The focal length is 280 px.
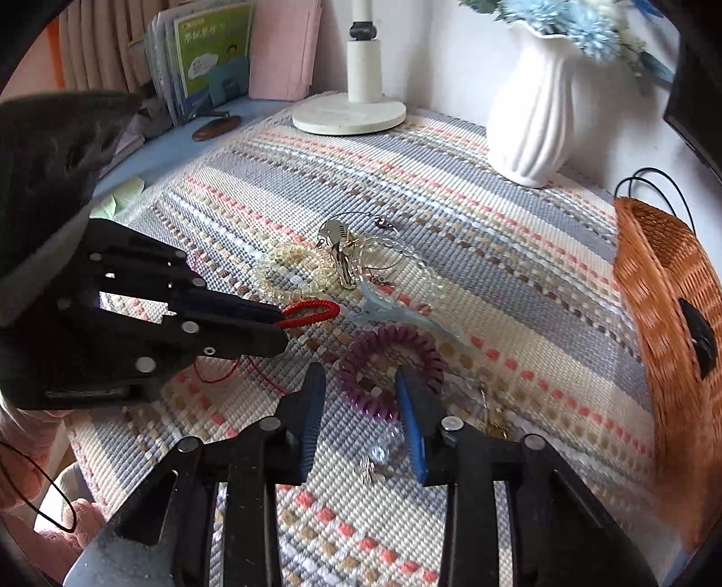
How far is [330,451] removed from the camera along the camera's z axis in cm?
12.3

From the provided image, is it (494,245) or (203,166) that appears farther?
(203,166)

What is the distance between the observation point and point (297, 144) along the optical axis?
0.29 metres

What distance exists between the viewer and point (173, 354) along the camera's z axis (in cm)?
8.9

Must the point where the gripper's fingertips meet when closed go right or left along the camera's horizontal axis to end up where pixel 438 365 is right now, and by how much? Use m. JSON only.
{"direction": "right", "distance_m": 0.041}

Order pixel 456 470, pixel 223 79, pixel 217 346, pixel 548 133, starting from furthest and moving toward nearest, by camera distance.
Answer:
pixel 223 79
pixel 548 133
pixel 217 346
pixel 456 470

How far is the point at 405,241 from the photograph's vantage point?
19.7 cm

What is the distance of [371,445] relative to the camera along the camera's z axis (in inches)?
4.91

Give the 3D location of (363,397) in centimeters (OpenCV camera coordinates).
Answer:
(0.2, 5.0, 13.7)

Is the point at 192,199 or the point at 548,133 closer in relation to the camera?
the point at 548,133

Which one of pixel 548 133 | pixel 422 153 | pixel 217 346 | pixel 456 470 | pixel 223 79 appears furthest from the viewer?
pixel 223 79

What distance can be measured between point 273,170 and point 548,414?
314 mm

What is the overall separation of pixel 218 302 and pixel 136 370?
56 millimetres

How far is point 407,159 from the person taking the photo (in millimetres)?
261

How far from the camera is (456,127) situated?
0.31 m

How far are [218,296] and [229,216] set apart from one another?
132 mm

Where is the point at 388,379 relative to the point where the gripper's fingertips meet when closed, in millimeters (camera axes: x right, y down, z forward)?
(14, 6, 15)

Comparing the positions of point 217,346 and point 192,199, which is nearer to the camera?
point 217,346

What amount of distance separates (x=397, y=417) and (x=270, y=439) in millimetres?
78

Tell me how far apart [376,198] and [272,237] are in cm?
9.2

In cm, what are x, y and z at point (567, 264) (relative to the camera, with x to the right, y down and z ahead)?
(17.4, -3.0, 18.4)

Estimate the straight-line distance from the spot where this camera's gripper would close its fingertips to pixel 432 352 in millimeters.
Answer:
44

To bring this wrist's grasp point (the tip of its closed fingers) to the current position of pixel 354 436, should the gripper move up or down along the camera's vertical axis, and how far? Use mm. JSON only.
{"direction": "down", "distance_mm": 32}

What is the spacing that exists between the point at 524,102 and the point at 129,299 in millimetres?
393

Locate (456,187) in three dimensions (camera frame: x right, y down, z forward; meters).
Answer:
(0.091, -0.107, 0.235)

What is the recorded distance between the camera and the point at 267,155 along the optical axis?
27.8 centimetres

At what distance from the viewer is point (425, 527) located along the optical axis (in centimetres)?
9.9
